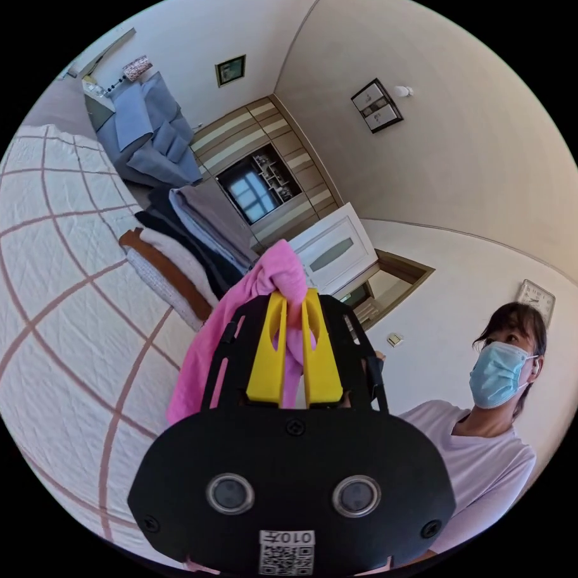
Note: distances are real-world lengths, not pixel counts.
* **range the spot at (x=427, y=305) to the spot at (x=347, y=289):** 1.27 m.
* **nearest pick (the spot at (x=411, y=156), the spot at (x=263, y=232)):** The spot at (x=411, y=156).
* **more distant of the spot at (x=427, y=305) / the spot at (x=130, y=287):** The spot at (x=427, y=305).
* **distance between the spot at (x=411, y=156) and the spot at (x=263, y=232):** 2.95 m.
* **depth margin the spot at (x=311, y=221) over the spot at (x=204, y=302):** 3.20 m.
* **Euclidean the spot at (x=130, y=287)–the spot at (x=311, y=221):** 3.78 m.
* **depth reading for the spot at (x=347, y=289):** 2.41 m.
